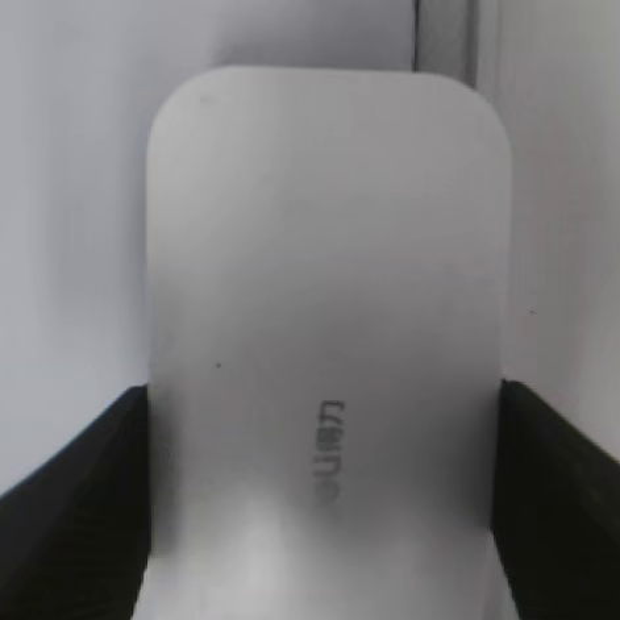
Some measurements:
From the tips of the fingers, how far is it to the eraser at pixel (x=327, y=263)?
3.4cm
